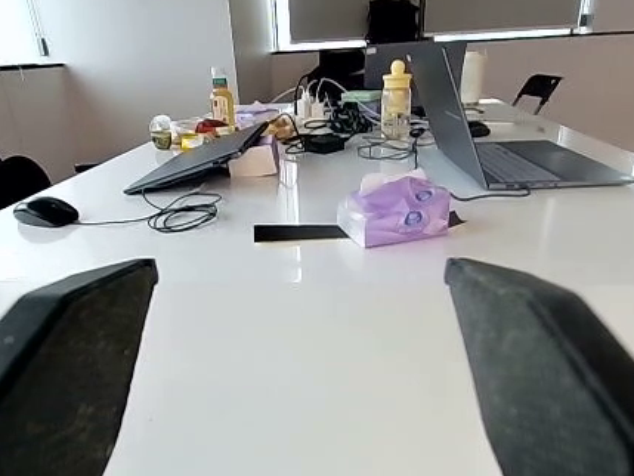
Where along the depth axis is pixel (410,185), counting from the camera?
56.8 cm.
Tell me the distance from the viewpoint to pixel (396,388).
33.0 cm.
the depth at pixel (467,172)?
80.5 cm.
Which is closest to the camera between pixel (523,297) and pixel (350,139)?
Pixel (523,297).
